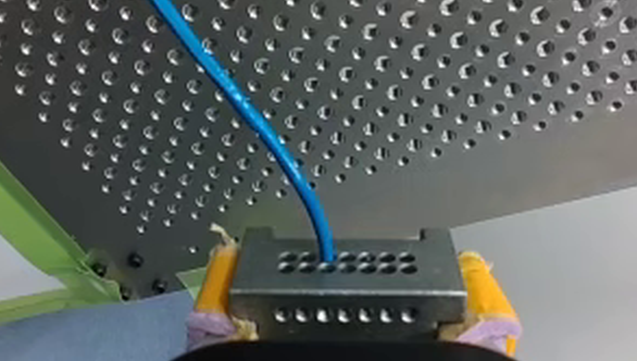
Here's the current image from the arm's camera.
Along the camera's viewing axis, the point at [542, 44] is 0.333 m out.
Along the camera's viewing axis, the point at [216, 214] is 0.425 m out.
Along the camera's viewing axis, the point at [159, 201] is 0.418 m out.
